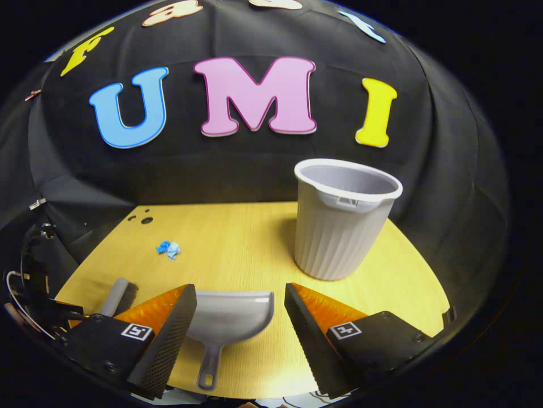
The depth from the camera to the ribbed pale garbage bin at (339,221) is 26.9 cm.
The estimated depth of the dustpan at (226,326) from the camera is 24.4 cm.
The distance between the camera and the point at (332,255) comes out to 31.1 cm.
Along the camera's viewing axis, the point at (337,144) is 54.0 cm out.
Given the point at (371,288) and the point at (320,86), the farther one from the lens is the point at (320,86).
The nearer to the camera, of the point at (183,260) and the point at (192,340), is the point at (192,340).
